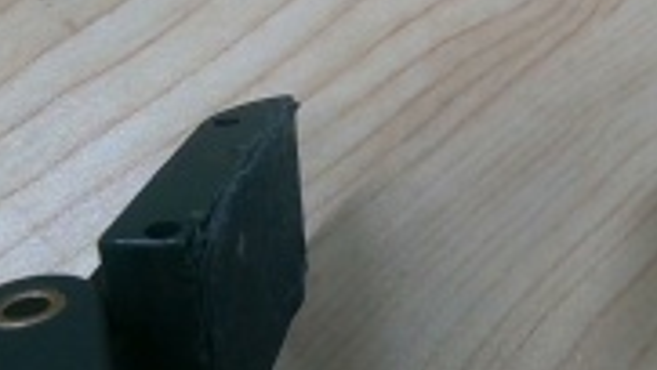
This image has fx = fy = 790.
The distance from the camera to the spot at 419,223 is 0.109 m.
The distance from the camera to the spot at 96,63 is 0.128 m.
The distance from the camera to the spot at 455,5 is 0.124 m.
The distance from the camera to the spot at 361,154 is 0.115 m.
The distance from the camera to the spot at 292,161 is 0.094 m.
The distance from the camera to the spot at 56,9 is 0.134 m.
